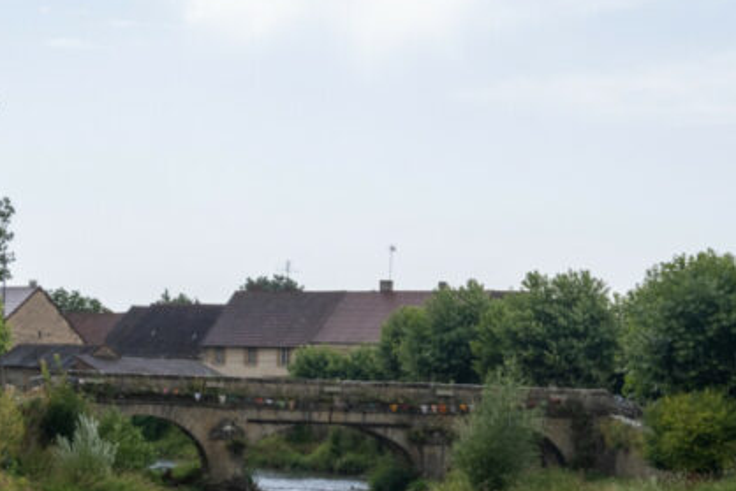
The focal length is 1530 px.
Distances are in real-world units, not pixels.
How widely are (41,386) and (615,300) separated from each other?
23.4 m

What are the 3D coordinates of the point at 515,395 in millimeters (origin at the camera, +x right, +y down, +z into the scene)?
(3700, 3765, 38203)

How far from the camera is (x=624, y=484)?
3391 centimetres

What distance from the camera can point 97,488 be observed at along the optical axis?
34187 millimetres

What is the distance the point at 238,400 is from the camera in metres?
46.4

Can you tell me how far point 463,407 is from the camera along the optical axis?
151 feet

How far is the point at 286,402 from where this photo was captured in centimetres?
4666

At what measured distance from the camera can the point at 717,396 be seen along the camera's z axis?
35.8 meters

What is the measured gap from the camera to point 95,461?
35.7 m

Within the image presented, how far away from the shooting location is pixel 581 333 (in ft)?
183

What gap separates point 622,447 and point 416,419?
738 centimetres

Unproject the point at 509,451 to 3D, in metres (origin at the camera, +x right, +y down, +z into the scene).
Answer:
(3.46, 5.03, 37.01)

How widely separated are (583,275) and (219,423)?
1730 centimetres

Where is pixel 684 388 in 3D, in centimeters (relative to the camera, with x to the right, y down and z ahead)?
(825, 371, 3929)

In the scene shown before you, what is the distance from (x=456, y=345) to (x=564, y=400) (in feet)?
52.1

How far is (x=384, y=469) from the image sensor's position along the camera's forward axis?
157 ft
